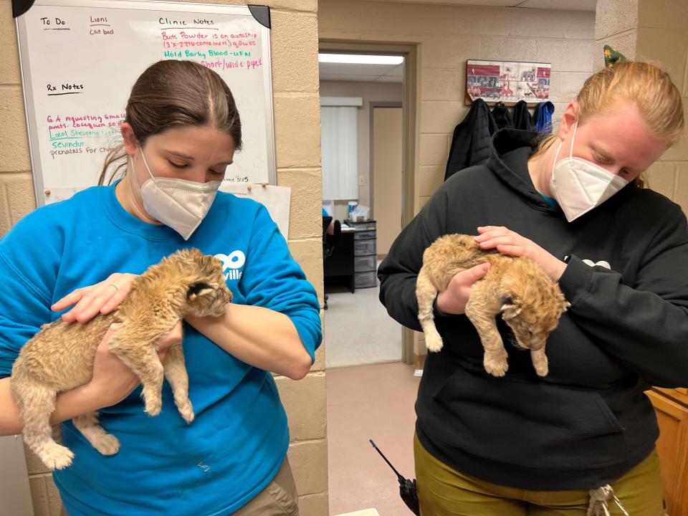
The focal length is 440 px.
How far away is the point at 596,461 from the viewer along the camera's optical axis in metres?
1.03

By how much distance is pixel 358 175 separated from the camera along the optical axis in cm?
777

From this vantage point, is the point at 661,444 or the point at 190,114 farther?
the point at 661,444

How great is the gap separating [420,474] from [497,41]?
3828 mm

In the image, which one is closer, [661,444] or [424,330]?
[424,330]

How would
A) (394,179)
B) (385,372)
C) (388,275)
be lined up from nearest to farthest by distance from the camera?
(388,275) → (385,372) → (394,179)

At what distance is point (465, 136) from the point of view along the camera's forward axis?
377cm

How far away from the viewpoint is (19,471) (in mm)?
1601

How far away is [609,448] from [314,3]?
67.6 inches

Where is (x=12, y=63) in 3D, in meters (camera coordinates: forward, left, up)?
(1.50, 1.12, 0.66)

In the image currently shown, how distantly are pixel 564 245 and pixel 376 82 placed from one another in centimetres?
702

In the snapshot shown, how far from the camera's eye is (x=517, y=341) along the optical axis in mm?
997

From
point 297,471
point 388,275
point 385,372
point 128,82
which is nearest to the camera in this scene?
point 388,275

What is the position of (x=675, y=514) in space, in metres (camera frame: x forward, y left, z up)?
(2.12, -1.59, -1.23)

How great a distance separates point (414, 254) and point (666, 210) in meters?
0.62

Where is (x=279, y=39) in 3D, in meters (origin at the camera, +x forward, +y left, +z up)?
(1.66, 0.24, 0.82)

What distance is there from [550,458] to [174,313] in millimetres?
911

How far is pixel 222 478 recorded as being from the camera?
950 millimetres

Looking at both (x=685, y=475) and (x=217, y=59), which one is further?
(x=685, y=475)

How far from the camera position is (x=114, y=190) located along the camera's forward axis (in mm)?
1009

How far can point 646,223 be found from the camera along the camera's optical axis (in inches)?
41.9

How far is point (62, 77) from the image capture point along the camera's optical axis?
1535mm

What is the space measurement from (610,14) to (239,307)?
2659 millimetres
